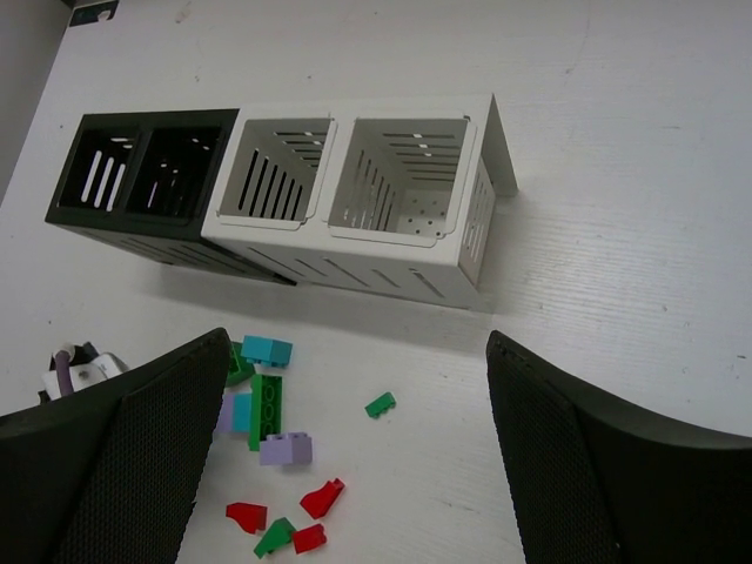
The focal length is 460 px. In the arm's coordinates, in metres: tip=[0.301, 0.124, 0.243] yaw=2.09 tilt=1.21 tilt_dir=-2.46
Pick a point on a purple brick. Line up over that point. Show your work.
Purple brick: pixel (283, 449)
Going straight down, the gripper lands at: (486, 390)
Gap right in the picture ≈ -0.159 m
Gap up in the picture ≈ -0.045 m
Picture right, in the arm's axes = (cos(yaw), sin(yaw)) = (cos(2.09), sin(2.09)) = (-0.496, 0.868)
Picture up, in the arm's axes = (-sin(yaw), cos(yaw)) = (-0.868, -0.496)
Move = gap right · picture right + gap up · picture up = -0.159 · (-0.496, 0.868) + (-0.045) · (-0.868, -0.496) = (0.118, -0.116) m
New position = tip + move = (0.301, 0.124) + (0.118, -0.116) = (0.419, 0.008) m
Length of the move = √(0.118² + (-0.116)²) = 0.165 m
Already lined up (within 0.02 m)? 0.165 ≥ 0.02, so no
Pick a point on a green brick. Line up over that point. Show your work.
Green brick: pixel (267, 387)
Going straight down, the gripper lands at: (486, 390)
Gap right in the picture ≈ -0.185 m
Gap up in the picture ≈ 0.007 m
Picture right, in the arm's axes = (cos(yaw), sin(yaw)) = (cos(2.09), sin(2.09)) = (-0.496, 0.868)
Picture up, in the arm's axes = (-sin(yaw), cos(yaw)) = (-0.868, -0.496)
Move = gap right · picture right + gap up · picture up = -0.185 · (-0.496, 0.868) + 0.007 · (-0.868, -0.496) = (0.086, -0.164) m
New position = tip + move = (0.301, 0.124) + (0.086, -0.164) = (0.387, -0.040) m
Length of the move = √(0.086² + (-0.164)²) = 0.185 m
Already lined up (within 0.02 m)? 0.185 ≥ 0.02, so no
